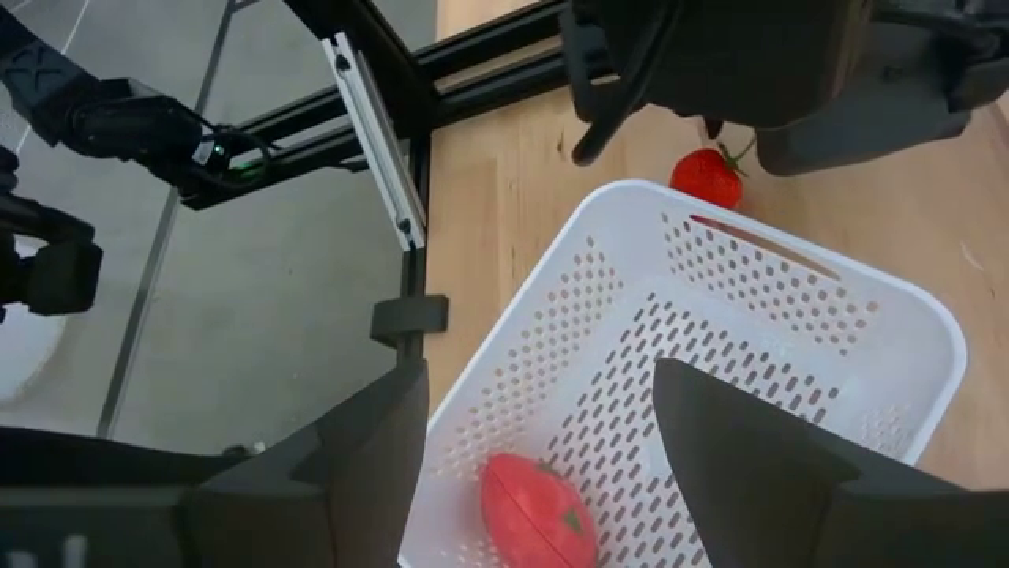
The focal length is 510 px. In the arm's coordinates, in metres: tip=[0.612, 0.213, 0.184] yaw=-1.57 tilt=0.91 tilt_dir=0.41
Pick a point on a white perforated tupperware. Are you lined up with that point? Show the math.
White perforated tupperware: at (883, 308)
Going straight down, the gripper lands at: (686, 466)
Offset right in the picture ≈ 0.086 m
Offset up in the picture ≈ 0.043 m
Picture right, in the arm's axes = (cos(yaw), sin(yaw)) = (cos(-1.57), sin(-1.57)) = (0.001, -1.000)
Picture up, in the arm's axes = (-sin(yaw), cos(yaw)) = (1.000, 0.001)
Move = offset right * picture right + offset up * picture up = 0.086 * (0.001, -1.000) + 0.043 * (1.000, 0.001) = (0.043, -0.086) m
New position = tip + move = (0.612, 0.213) + (0.043, -0.086) = (0.655, 0.127) m
Length of the move = sqrt(0.043^2 + (-0.086)^2) = 0.096 m
Lined up (within 0.02 m)? 0.096 >= 0.02, so no
